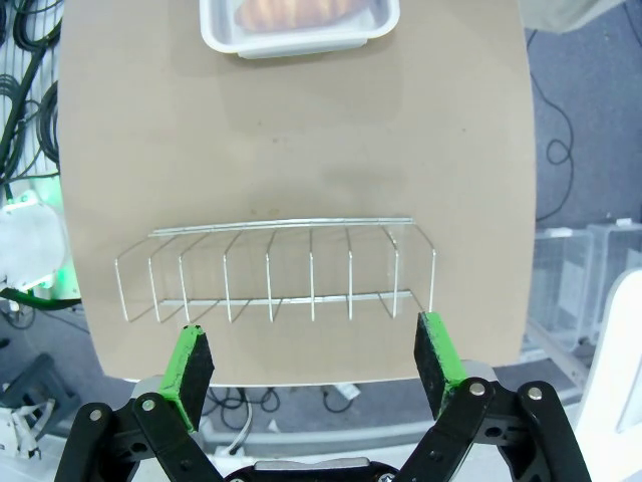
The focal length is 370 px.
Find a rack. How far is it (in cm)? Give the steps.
Position in the image: (313, 263)
Edge pixels: (274, 221), (276, 317)
Apparent size = √((276 - 274)² + (317 - 221)²) = 96 px
Real size ≈ 11.4 cm
Distance = focal length · real size / apparent size = 370 · 11.4 / 96 = 43.9 cm
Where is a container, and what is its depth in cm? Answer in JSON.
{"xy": [295, 40], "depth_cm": 30.7}
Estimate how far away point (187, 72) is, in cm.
36.2
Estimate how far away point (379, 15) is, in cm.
33.9
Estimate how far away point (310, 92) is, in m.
0.368
